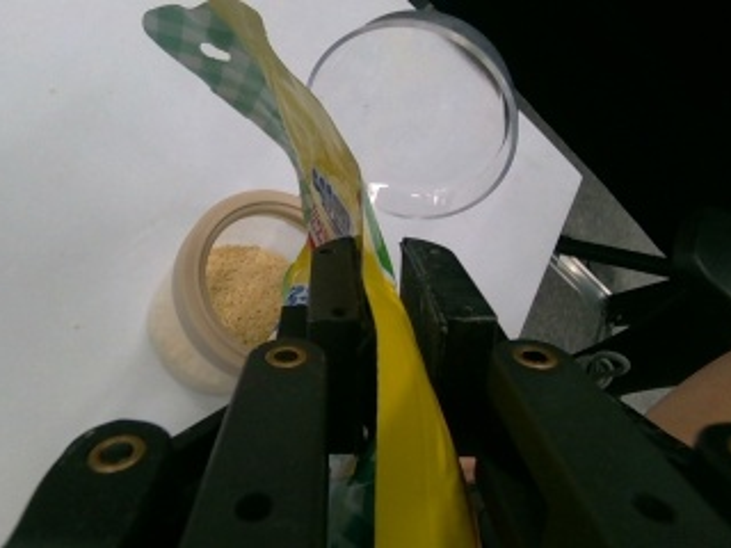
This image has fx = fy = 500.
Query: How much distance separates the camera from the spot at (371,154)?
Result: 205 mm
Query: how far apart the spot at (131,496) and the spot at (503,131)
Result: 163 mm
Query: Could you figure out which of the spot at (503,131) and the spot at (131,496) is farther away?
Result: The spot at (503,131)
Query: I need the depth offset of the spot at (640,297) relative to the spot at (572,373), please.
Result: 1320 mm
